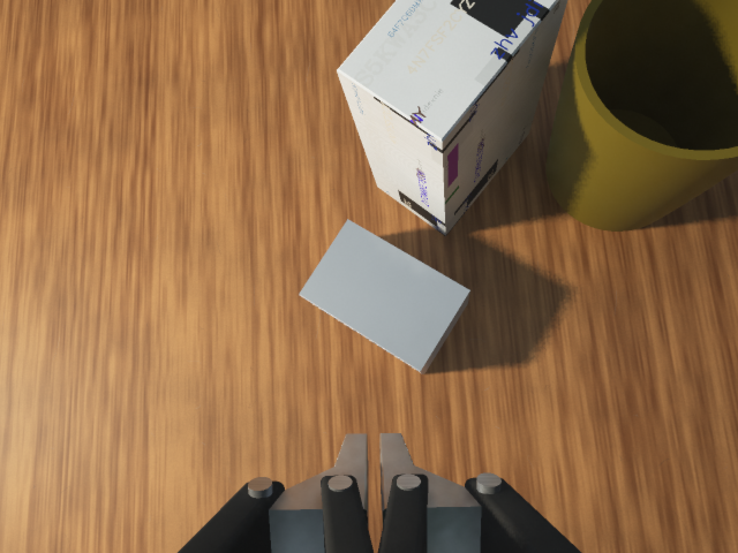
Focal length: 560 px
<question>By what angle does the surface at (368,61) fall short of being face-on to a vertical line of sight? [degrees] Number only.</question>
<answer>0</answer>
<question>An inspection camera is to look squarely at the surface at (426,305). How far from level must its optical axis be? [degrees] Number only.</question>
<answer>90</answer>
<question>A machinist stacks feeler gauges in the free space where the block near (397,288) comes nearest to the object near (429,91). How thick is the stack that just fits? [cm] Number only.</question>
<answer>2.8</answer>
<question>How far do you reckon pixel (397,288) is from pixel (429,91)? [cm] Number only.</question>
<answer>10.8</answer>
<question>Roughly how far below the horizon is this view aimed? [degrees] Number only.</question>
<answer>75</answer>
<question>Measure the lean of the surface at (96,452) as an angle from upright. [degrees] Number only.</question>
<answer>90</answer>
